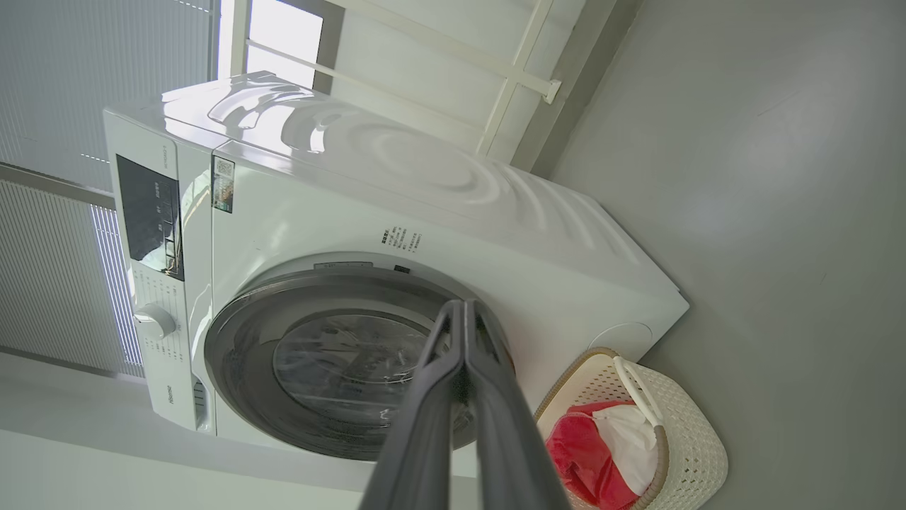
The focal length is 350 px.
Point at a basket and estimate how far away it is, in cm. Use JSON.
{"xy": [602, 380], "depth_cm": 54.7}
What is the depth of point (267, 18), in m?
1.001
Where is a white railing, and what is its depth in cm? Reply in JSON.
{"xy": [511, 69], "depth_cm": 105.6}
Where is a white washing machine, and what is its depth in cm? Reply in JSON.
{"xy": [316, 222], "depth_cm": 41.8}
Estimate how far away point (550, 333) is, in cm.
52.0
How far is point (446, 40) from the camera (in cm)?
99.4
